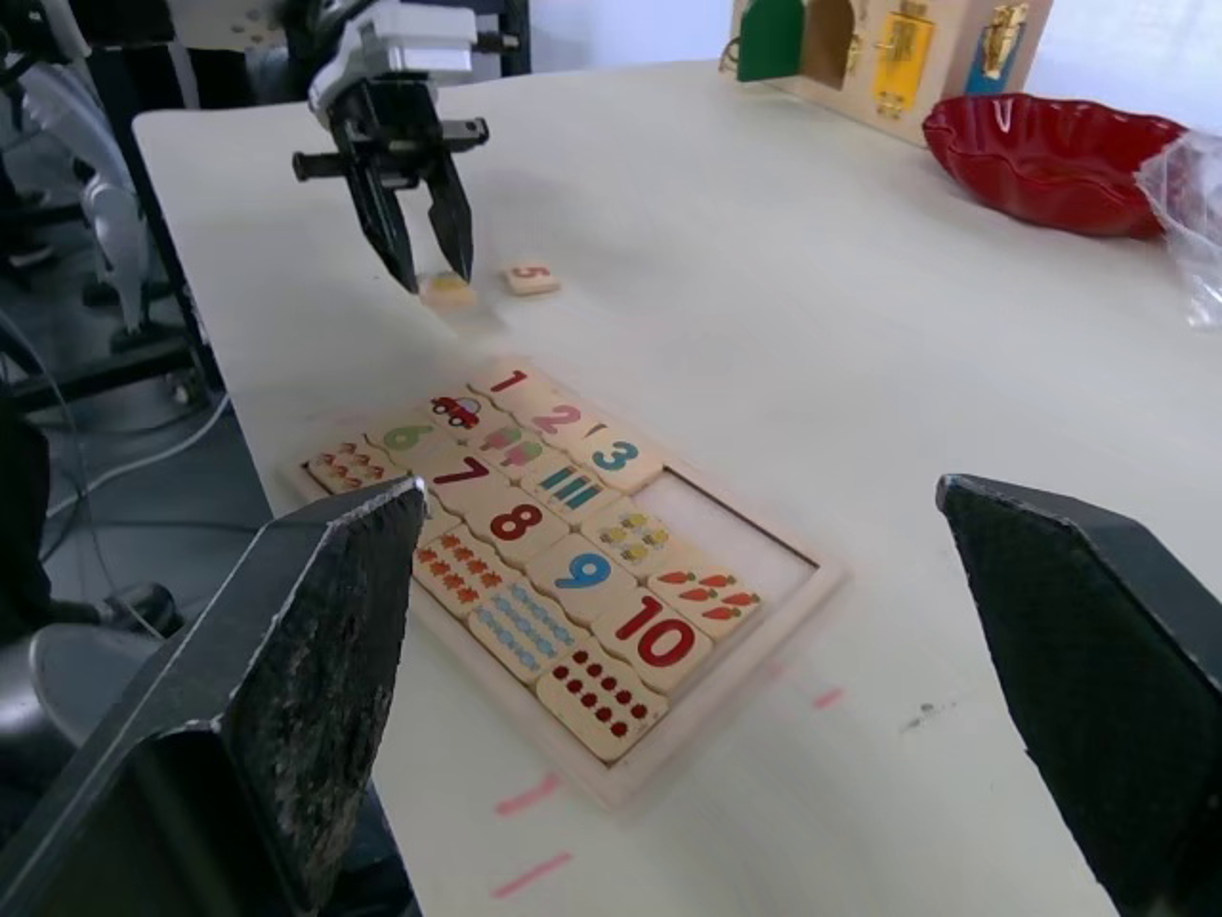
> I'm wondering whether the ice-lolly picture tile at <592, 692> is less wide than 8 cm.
yes
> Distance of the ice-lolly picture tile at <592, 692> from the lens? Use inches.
roughly 9.3 in
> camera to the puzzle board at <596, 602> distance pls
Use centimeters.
roughly 26.1 cm
